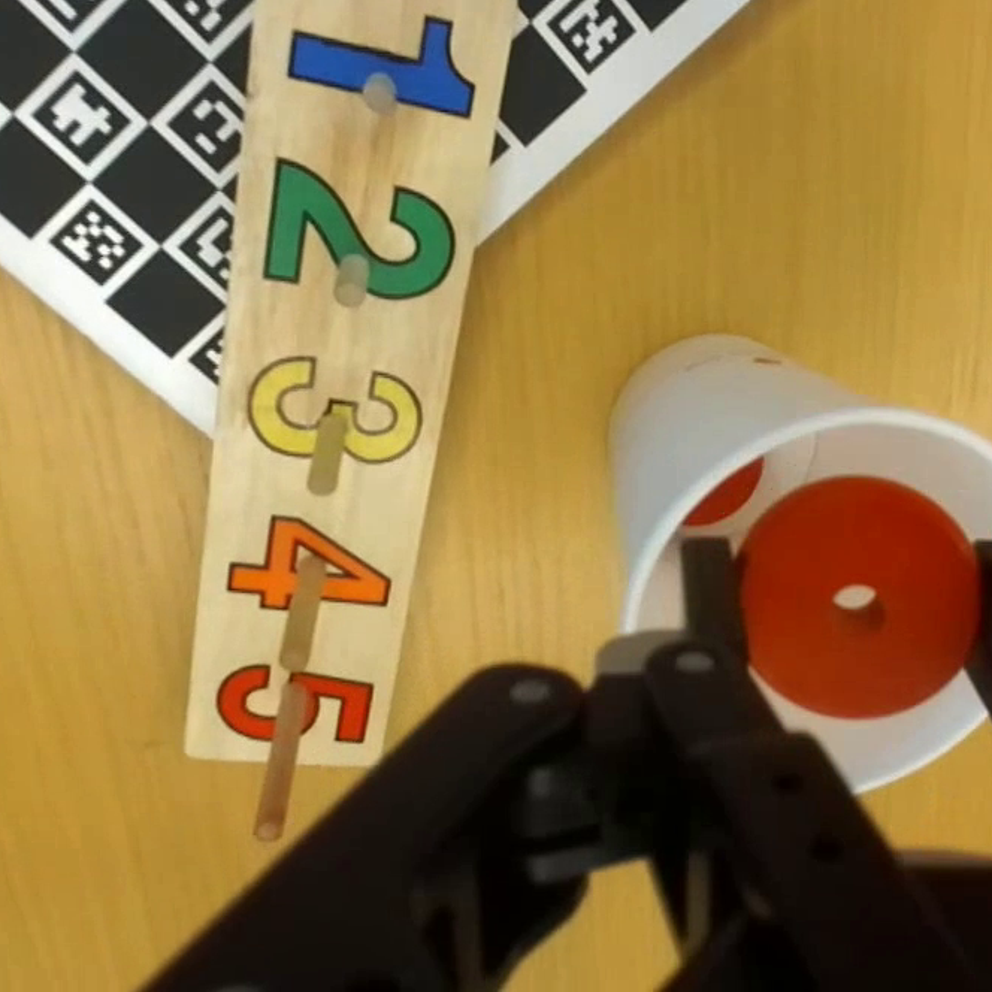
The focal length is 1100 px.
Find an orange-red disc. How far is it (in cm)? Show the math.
Position in the image: (853, 552)
Endpoints: (856, 476), (864, 718)
Span in pixels = sqrt((864 - 856)^2 + (718 - 476)^2) = 242 px
Real span: about 3.7 cm
Depth = focal length * real span / span in pixels = 1100 * 3.7 / 242 = 16.8 cm
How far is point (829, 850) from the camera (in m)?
0.09
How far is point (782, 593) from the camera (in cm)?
16.2
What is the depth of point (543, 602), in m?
0.32
